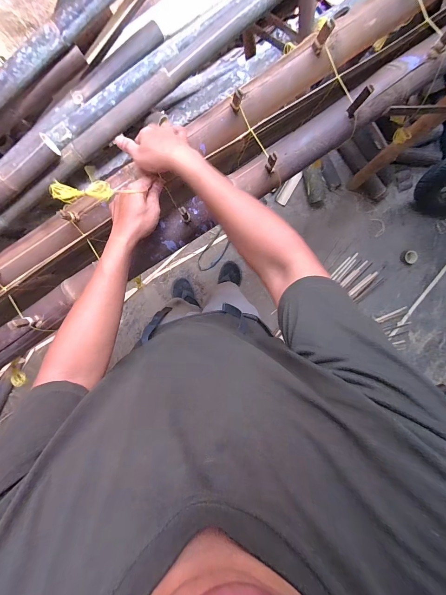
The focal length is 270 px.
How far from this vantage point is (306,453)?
0.661 ft

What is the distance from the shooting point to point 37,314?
1.780 ft

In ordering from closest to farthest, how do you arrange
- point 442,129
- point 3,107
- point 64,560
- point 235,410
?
point 64,560
point 235,410
point 3,107
point 442,129

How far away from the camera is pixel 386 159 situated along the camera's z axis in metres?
1.104

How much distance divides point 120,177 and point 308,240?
1196 mm

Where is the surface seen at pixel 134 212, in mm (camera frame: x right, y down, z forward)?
(-145, -140, 438)

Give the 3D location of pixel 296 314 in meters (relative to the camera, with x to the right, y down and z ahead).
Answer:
(0.083, 0.019, 0.300)

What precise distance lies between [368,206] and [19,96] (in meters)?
1.607

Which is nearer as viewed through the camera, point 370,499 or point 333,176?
point 370,499

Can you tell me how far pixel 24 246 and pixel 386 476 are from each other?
2.138ft

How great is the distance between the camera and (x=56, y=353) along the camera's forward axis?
377 mm

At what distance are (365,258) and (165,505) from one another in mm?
1626

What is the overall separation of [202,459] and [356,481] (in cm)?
11.3

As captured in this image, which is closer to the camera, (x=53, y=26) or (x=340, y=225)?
(x=53, y=26)

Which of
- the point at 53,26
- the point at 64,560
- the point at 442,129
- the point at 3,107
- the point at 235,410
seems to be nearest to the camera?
the point at 64,560

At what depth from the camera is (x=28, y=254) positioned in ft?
1.751

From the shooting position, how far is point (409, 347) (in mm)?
1623

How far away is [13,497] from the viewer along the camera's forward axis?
0.201 meters

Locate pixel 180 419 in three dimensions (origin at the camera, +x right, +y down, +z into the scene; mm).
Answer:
(-41, 118, 257)

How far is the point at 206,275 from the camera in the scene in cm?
149.3

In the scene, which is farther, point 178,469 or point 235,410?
point 235,410

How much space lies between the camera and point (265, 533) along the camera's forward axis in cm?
16.9

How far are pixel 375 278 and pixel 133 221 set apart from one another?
58.28 inches
